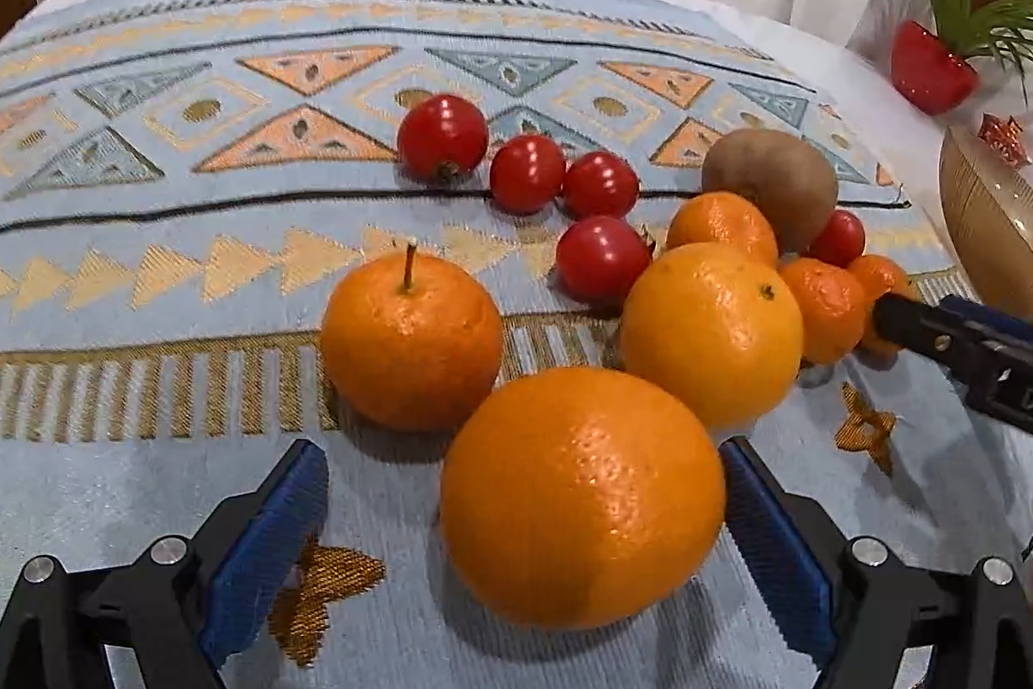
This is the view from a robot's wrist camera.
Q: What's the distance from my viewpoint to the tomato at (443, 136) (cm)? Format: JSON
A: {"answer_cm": 17.5}
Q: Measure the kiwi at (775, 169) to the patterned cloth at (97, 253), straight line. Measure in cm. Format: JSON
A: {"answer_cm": 26.0}
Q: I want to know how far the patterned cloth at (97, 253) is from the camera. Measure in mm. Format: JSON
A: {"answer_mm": 138}
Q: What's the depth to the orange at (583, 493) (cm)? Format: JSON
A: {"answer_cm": 7.8}
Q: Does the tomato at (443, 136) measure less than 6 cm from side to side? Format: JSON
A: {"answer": true}
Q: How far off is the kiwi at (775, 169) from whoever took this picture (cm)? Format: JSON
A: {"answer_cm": 18.8}
